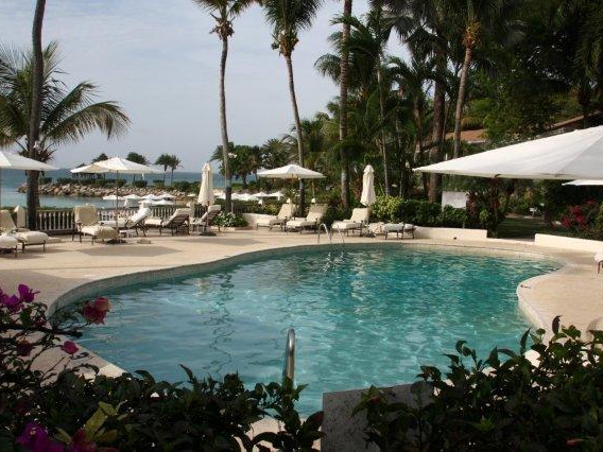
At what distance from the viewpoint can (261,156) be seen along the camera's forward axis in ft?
226

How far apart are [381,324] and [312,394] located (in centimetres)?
308

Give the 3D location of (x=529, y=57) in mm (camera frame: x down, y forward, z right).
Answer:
(-7624, 26255, 10320)

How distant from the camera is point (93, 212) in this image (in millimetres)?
16725

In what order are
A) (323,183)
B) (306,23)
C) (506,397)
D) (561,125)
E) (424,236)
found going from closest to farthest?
(506,397) → (424,236) → (306,23) → (561,125) → (323,183)

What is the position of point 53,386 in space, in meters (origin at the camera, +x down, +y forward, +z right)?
(0.64, 2.32, -0.98)

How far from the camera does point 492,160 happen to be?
19.4 ft

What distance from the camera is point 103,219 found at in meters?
21.6

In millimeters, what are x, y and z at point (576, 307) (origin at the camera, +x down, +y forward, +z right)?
(1274, 9078, 4323)

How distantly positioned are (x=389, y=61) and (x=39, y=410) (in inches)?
951

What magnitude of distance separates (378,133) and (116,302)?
15978 mm

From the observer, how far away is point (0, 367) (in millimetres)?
2057

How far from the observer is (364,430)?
2369 millimetres

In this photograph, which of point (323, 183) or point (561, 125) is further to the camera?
point (323, 183)

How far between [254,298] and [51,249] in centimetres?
644

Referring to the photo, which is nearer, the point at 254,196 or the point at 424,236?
the point at 424,236

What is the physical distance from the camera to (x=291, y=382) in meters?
2.38

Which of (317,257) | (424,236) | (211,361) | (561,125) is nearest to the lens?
(211,361)

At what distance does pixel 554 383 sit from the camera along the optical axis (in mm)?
2585

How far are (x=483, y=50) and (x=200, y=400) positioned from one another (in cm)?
2324

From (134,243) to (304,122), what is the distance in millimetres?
23369

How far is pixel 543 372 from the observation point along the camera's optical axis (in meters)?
2.67

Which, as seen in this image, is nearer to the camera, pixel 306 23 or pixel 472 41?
pixel 472 41
